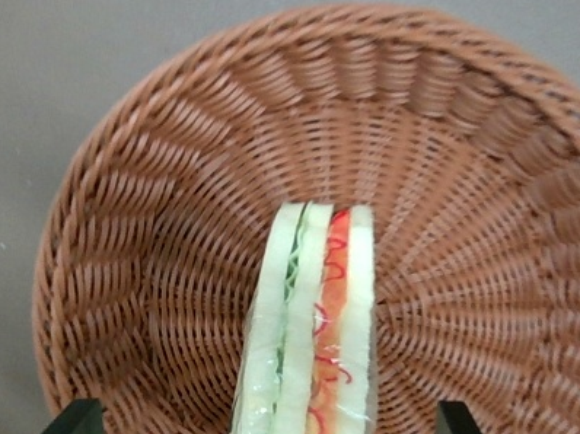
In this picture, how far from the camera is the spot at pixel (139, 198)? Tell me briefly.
The camera sees the spot at pixel (139, 198) at a depth of 28 centimeters.
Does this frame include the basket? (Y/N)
Y
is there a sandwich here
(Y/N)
Y
